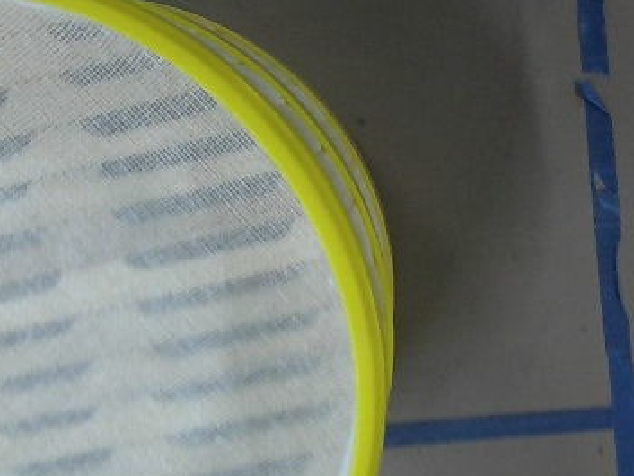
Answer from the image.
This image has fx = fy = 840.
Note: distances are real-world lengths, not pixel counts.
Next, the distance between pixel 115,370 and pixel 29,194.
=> 5.8 cm.
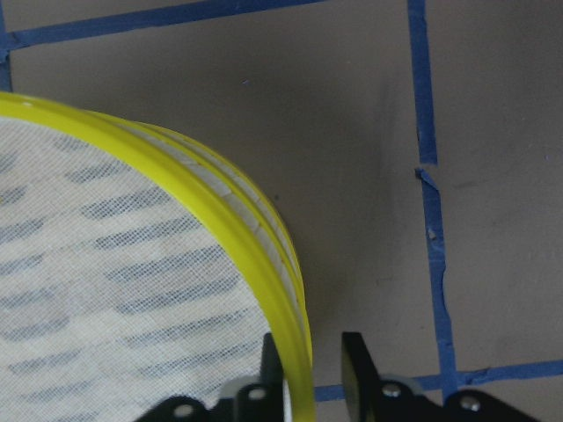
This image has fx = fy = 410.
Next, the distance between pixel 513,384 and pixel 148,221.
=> 23.9 cm.
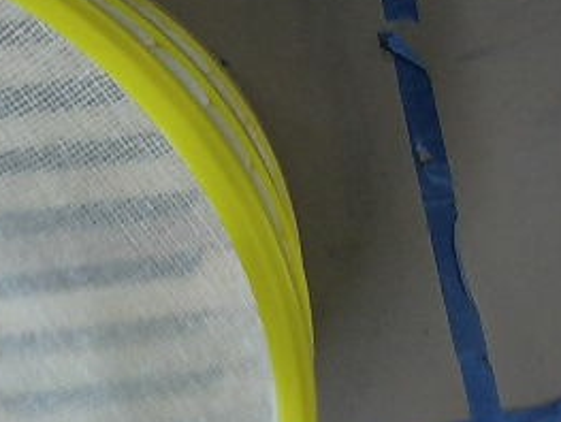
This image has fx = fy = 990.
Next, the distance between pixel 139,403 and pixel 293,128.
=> 10.7 cm.
